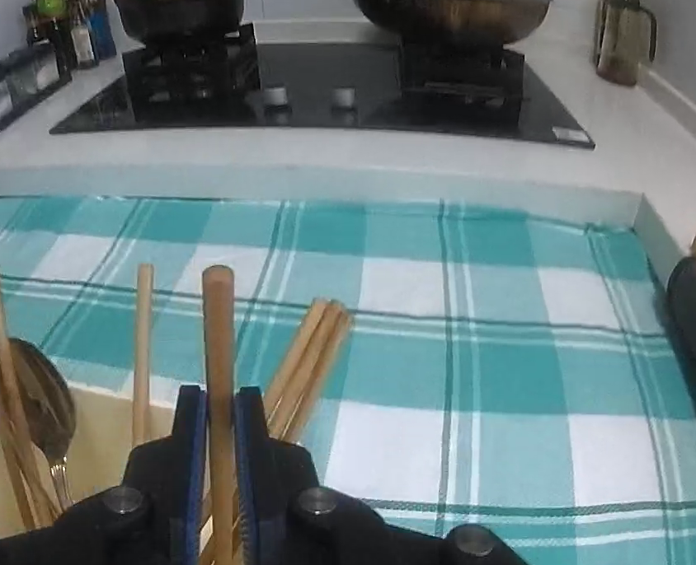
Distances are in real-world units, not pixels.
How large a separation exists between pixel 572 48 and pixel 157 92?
858 millimetres

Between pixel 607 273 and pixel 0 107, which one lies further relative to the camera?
pixel 0 107

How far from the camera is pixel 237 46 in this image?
75.6cm

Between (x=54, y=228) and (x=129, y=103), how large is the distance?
0.868 feet

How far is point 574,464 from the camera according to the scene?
1.070ft

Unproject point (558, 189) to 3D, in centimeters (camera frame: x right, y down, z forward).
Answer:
(23.9, -9.7, 52.4)

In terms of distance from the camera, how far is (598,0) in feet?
2.829

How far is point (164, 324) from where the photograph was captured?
16.48 inches

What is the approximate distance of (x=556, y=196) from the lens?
52.9cm

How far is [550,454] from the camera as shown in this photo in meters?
0.334

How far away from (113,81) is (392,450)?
777 millimetres

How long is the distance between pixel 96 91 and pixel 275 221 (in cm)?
50.3

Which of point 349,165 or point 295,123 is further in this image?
point 295,123

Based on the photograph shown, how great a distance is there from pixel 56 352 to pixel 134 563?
1.258 ft

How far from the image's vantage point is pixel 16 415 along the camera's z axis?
7.76 inches

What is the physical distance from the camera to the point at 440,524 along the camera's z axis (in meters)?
0.295

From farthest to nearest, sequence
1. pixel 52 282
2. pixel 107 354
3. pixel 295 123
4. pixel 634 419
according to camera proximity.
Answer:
pixel 295 123 > pixel 52 282 > pixel 107 354 > pixel 634 419

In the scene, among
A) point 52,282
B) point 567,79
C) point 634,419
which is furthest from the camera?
point 567,79

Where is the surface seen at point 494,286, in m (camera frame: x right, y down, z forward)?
(0.141, 0.004, 0.470)

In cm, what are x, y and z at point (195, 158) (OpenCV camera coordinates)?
(-17.0, -14.3, 54.8)

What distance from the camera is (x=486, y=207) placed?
54.3cm

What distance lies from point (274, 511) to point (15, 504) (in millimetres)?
204
